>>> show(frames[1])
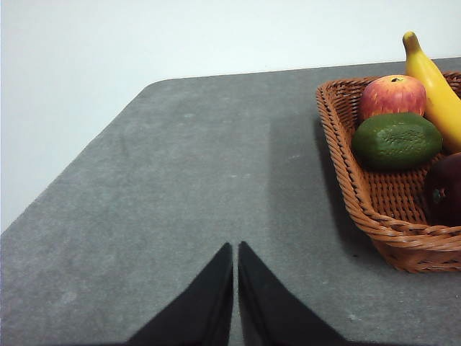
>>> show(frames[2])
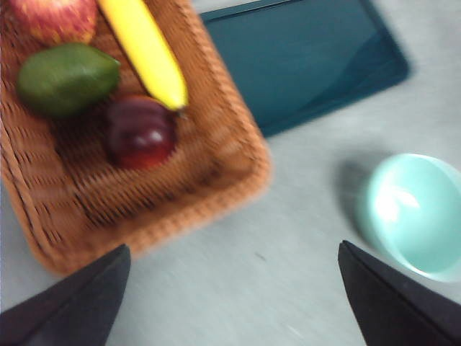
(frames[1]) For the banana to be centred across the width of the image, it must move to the left.
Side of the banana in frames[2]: left.
